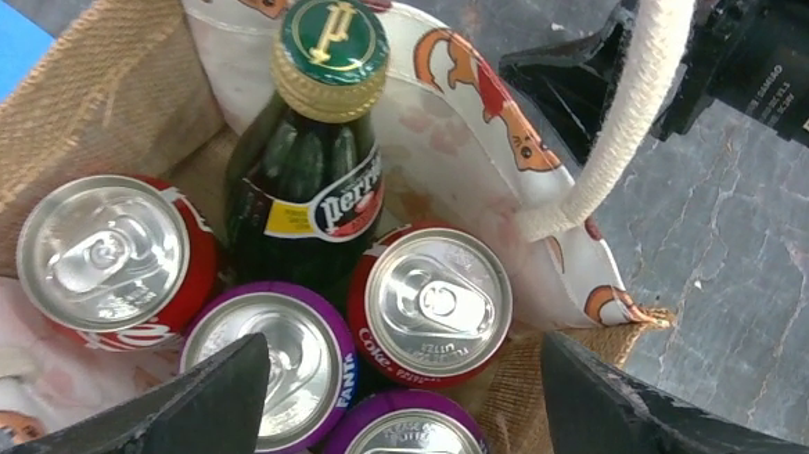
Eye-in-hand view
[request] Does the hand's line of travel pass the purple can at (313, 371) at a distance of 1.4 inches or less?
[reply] no
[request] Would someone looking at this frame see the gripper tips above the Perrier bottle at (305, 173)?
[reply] No.
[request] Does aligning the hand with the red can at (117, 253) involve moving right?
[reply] no
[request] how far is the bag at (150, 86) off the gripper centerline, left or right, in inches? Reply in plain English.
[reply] Seen from the wrist camera, the bag at (150, 86) is offset from the fingertips by 3 inches to the left.
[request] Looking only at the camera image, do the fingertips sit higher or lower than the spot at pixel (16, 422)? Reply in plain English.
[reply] In the camera image, the fingertips appear higher than the spot at pixel (16, 422).
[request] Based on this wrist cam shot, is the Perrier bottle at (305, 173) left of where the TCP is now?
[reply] yes
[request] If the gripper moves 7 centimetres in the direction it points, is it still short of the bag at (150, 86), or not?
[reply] yes
